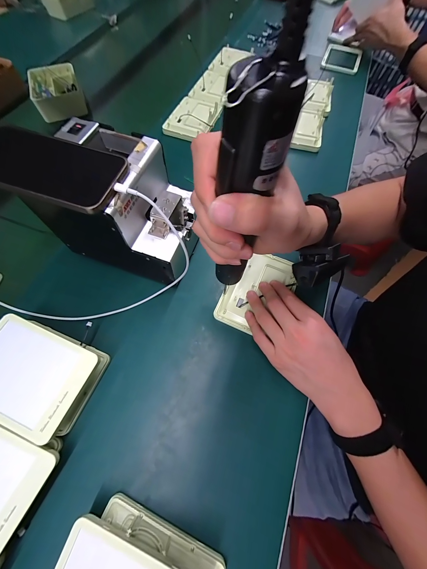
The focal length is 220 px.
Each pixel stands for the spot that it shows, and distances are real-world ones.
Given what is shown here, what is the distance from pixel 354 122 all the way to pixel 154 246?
618 mm

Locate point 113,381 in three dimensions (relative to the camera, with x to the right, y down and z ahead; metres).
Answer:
(-0.132, 0.128, 0.293)

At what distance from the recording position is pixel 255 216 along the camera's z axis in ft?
0.442

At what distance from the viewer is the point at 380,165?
739mm

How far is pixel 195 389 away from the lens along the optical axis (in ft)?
0.966

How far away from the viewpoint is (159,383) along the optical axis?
0.296 meters

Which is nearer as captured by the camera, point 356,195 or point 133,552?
point 133,552

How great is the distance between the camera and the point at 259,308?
297 millimetres

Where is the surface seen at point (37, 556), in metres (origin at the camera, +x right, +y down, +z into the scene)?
(-0.183, 0.284, 0.232)

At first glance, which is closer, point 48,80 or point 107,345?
point 107,345

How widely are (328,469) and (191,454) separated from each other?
0.978 ft

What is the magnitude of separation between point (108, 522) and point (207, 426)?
127mm

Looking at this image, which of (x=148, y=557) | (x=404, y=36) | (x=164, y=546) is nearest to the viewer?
(x=148, y=557)

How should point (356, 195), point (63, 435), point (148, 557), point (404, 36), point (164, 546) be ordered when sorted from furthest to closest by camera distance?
point (404, 36) > point (356, 195) > point (63, 435) > point (164, 546) > point (148, 557)

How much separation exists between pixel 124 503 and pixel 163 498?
0.041 metres

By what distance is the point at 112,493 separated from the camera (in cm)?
24.8

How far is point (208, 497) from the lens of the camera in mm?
243

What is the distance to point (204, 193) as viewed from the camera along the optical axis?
15.0 centimetres

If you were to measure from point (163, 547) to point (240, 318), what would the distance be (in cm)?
24.8

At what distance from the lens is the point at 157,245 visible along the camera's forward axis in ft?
0.959

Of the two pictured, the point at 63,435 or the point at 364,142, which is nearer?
the point at 63,435

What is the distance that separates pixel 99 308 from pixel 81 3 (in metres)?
1.076

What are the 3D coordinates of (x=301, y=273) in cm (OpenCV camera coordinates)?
(9.9, -1.3, 25.2)
